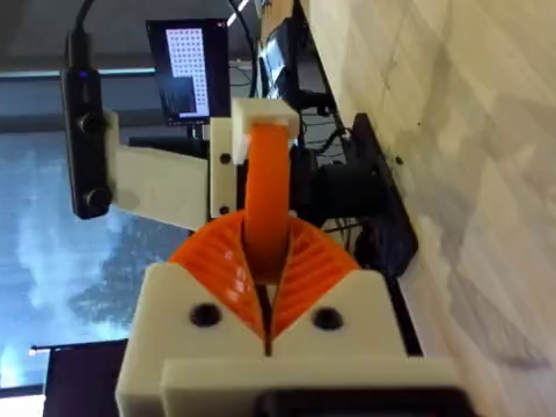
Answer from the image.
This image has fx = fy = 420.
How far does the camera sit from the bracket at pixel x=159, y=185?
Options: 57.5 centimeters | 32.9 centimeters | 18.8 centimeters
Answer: 32.9 centimeters
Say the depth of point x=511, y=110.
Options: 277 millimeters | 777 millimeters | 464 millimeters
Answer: 277 millimeters
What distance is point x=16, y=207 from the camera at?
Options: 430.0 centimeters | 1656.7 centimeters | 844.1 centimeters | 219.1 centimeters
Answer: 219.1 centimeters
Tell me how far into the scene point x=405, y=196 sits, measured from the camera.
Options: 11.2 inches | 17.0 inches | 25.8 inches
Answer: 17.0 inches
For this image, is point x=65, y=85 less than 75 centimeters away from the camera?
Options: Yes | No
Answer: Yes
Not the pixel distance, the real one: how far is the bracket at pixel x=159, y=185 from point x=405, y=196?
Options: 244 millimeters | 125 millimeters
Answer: 244 millimeters
